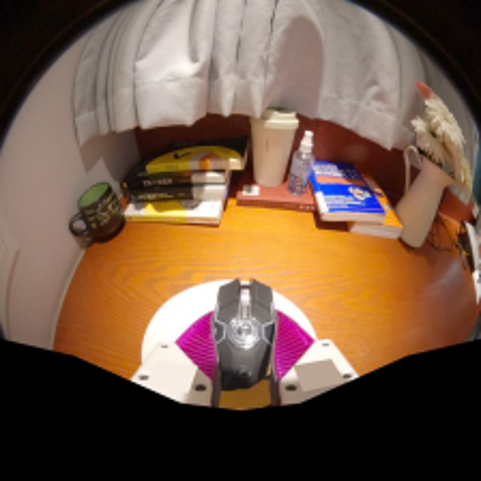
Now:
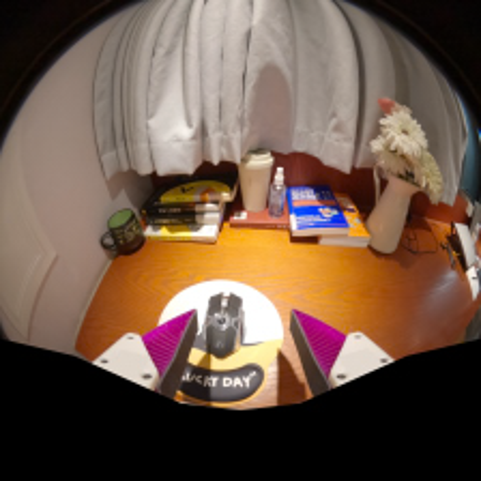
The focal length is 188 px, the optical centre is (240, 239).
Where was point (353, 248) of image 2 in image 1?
[384, 239]
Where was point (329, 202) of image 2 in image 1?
[358, 183]
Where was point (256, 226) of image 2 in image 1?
[272, 205]
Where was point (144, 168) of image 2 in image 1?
[125, 122]
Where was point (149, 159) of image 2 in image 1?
[131, 109]
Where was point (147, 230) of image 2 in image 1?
[127, 209]
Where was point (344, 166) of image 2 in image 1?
[386, 141]
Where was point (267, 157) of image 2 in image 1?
[292, 117]
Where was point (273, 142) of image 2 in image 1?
[298, 103]
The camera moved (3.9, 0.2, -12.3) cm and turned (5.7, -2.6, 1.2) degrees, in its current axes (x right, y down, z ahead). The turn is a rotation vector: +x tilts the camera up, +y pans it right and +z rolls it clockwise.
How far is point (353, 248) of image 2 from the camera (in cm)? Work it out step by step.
Same point in image 1: (384, 239)
Lens distortion: too large to triangulate
Estimated depth ≈ 43.4 cm
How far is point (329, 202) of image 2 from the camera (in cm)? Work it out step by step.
Same point in image 1: (358, 183)
Lens distortion: too large to triangulate
Estimated depth ≈ 48.0 cm
